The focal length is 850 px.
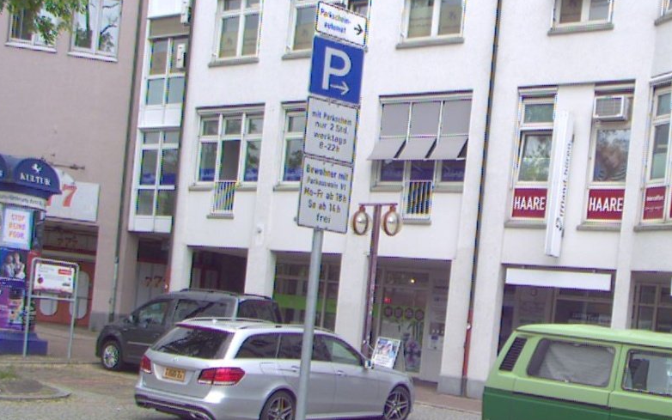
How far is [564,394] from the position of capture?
883cm

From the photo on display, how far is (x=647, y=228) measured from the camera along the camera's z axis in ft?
54.8

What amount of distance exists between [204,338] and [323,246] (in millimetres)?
10133

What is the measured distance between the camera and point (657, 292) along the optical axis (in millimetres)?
19237

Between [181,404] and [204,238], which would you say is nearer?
[181,404]

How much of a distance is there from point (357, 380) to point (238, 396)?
247cm

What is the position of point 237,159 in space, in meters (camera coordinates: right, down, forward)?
(-2.95, -1.44, 27.53)

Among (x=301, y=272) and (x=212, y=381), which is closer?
(x=212, y=381)

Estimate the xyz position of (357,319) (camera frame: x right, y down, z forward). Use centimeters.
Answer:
(54, 263, 2128)

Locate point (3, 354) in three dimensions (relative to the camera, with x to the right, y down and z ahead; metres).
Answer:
(-6.98, 3.01, 18.91)

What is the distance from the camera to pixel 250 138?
24780 mm

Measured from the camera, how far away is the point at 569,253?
18.0m

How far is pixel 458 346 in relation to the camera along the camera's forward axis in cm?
1931

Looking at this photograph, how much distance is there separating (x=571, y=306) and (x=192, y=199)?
11.3 metres

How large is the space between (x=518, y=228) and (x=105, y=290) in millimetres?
15285

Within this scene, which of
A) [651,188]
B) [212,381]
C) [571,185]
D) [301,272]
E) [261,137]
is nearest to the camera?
[212,381]

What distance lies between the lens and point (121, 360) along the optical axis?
1809cm

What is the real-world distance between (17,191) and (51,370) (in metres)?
4.08

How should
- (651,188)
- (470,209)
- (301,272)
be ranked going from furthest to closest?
(301,272)
(470,209)
(651,188)

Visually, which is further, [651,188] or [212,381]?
[651,188]

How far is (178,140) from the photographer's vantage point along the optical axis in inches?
1180

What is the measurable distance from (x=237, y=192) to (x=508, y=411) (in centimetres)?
1628

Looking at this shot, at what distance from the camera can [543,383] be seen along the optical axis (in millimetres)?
9012
